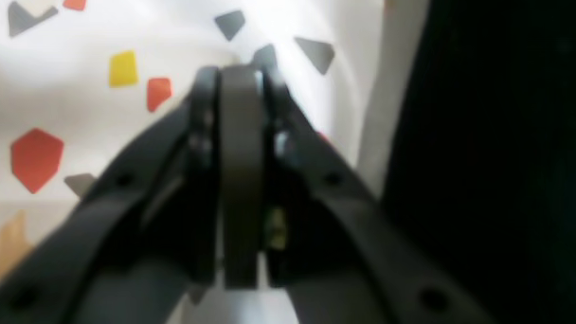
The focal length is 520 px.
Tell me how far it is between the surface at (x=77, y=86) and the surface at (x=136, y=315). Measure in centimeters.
It's about 6.5 cm.
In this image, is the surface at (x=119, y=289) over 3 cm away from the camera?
Yes.
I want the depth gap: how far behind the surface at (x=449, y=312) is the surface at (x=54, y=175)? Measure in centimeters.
Just about 5.8 cm.
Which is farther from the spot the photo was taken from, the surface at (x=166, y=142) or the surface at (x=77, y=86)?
That would be the surface at (x=77, y=86).
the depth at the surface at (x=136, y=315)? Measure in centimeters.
Looks like 8.4 cm.
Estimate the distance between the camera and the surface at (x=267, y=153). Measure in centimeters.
The camera is 10.0 cm from the surface at (x=267, y=153).
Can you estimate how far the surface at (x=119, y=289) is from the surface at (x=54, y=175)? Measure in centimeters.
The distance is about 6.2 cm.
